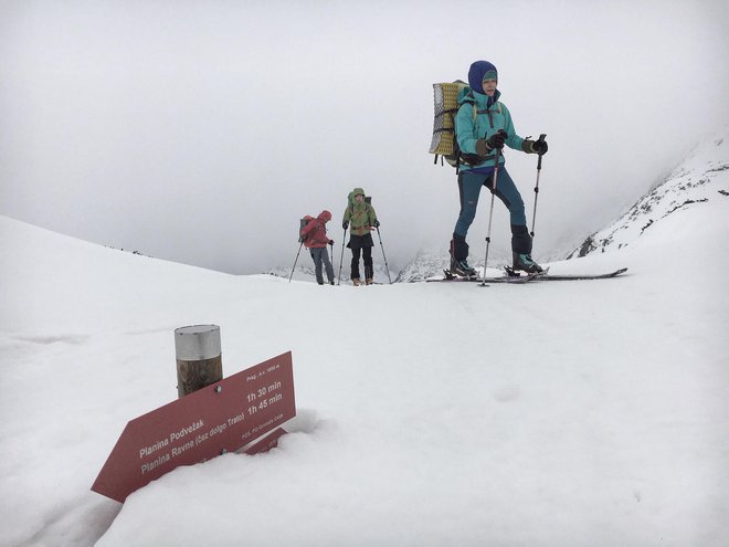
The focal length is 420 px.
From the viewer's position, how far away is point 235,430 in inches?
81.4

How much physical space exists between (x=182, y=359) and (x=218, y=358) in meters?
0.16

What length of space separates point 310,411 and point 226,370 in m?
1.09

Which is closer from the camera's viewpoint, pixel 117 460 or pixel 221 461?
pixel 117 460

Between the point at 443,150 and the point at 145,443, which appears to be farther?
the point at 443,150

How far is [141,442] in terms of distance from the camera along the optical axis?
1.72 m

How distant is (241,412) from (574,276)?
5685 millimetres

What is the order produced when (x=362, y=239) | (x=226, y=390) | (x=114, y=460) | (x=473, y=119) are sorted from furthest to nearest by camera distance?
(x=362, y=239), (x=473, y=119), (x=226, y=390), (x=114, y=460)

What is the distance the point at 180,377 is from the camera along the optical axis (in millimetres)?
1991

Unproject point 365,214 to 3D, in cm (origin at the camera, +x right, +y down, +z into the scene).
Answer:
(1, -153, 1100)

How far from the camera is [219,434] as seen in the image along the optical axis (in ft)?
6.59

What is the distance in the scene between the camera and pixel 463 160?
671 cm

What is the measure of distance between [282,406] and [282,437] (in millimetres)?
175

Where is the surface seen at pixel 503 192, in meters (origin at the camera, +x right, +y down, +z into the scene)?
(2.21, -1.29, 6.71)

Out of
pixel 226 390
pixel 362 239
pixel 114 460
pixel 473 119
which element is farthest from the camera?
pixel 362 239

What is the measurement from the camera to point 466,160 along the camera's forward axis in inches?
263

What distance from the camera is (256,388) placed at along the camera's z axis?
2137 mm

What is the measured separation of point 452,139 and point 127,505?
21.9ft

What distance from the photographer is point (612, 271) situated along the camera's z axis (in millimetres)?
6844

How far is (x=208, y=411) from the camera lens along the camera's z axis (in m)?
1.93

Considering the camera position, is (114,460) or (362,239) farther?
(362,239)

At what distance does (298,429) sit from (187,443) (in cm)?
78

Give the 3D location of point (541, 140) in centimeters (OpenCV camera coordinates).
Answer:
(268, -200, 636)
